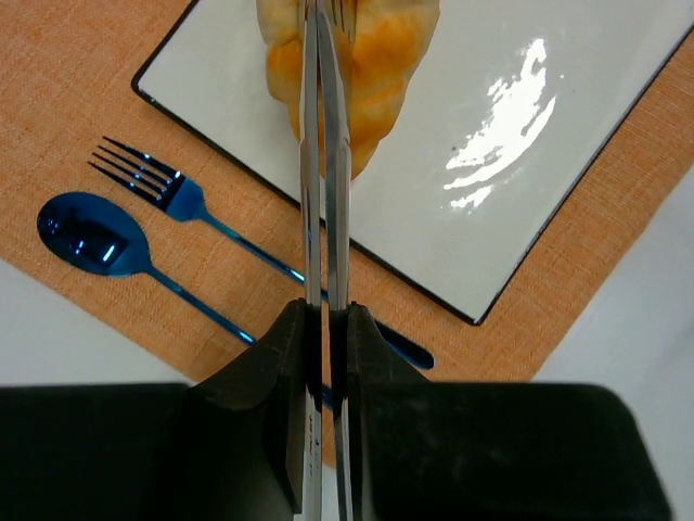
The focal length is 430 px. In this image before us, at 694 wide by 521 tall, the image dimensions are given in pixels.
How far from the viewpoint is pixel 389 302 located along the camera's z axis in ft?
0.78

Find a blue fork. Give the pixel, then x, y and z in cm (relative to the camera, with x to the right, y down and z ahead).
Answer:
(163, 190), at (-10.3, -3.8, 23.1)

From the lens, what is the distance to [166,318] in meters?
0.24

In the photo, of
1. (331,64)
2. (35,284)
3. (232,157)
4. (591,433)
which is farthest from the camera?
(35,284)

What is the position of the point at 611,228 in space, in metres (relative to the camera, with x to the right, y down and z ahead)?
(0.142, -0.018, 0.231)

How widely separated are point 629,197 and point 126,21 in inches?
11.13

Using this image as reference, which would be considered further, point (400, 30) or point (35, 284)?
point (35, 284)

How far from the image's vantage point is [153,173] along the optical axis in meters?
0.23

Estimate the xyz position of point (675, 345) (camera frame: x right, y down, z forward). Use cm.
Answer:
(19.4, 5.1, 25.2)

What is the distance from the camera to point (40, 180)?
0.23 m

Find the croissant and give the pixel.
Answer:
[374,76]

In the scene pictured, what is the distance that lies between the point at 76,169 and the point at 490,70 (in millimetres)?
225

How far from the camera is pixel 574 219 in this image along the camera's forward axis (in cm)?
23.0

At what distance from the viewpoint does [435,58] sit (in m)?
0.21

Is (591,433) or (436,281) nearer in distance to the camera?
(591,433)

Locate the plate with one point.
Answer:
(521, 195)

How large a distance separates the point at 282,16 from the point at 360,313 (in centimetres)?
10.4

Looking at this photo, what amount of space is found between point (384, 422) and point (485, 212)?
0.673 ft

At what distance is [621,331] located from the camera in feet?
0.82

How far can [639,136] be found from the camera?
225 mm
